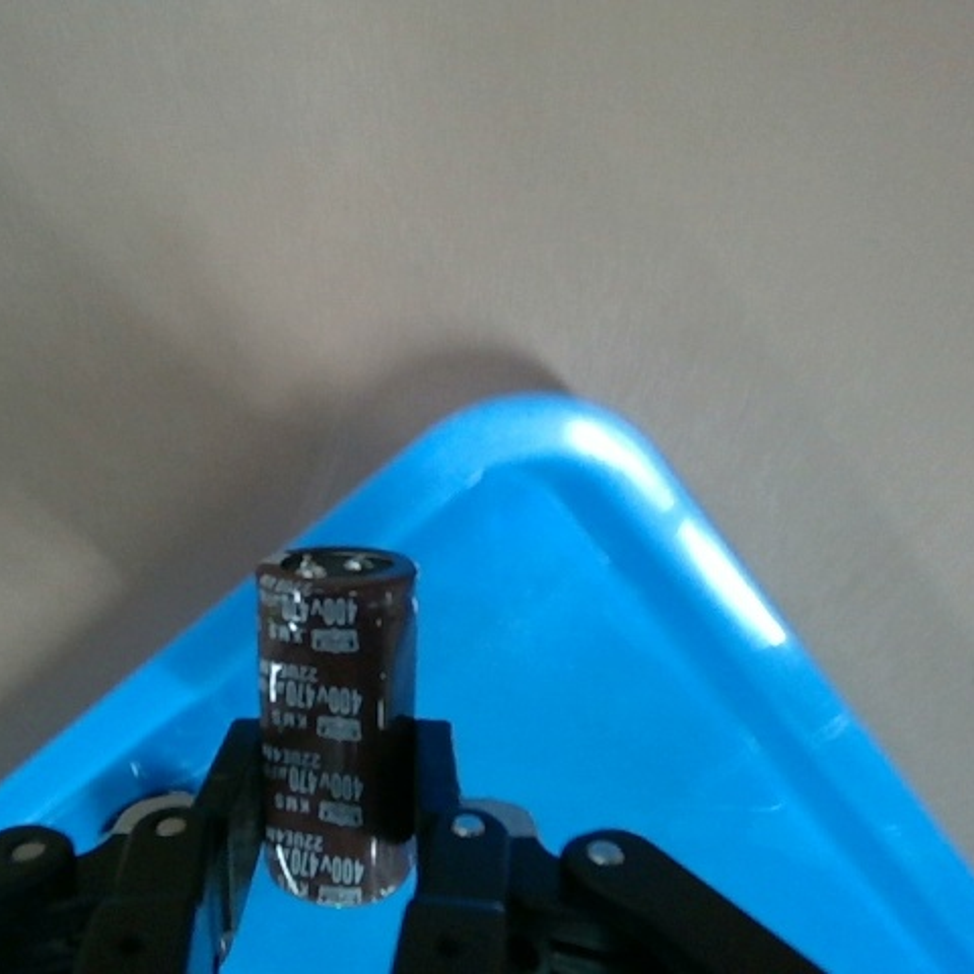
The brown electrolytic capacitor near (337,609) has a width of 25 millimeters.
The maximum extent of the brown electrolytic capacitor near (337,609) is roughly 63 millimeters.
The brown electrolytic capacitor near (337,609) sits 132 millimeters from the camera.
